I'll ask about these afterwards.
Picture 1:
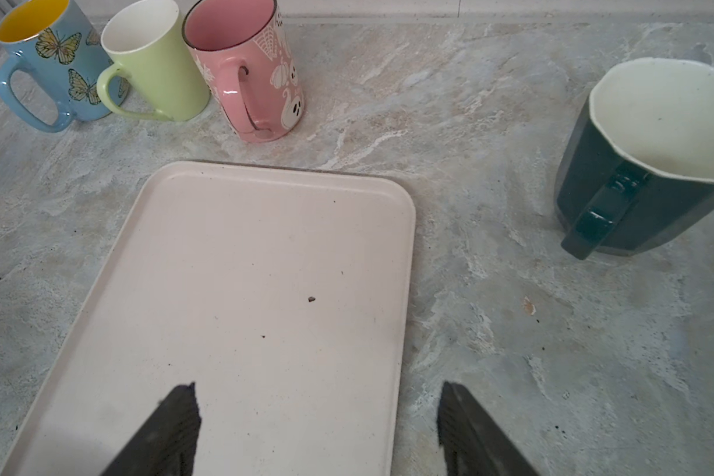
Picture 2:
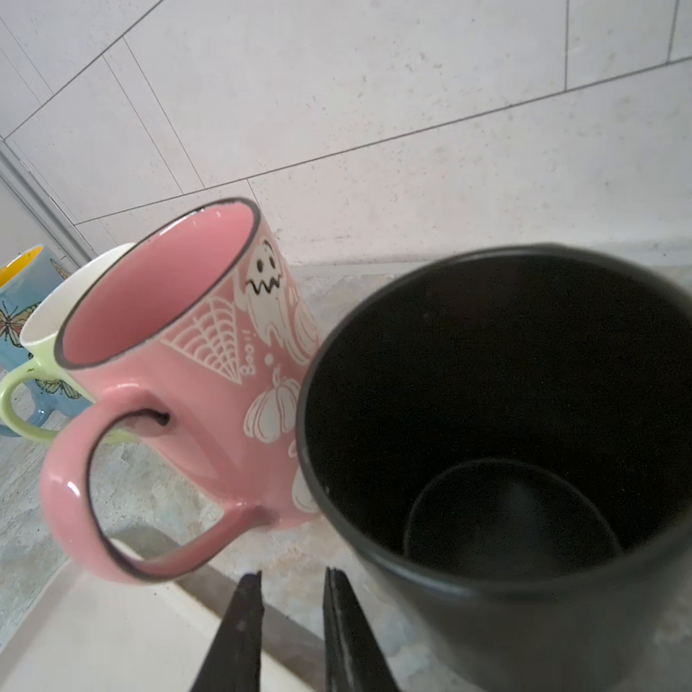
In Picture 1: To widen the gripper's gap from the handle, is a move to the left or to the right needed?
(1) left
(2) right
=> 1
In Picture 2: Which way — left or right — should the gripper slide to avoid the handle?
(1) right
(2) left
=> 1
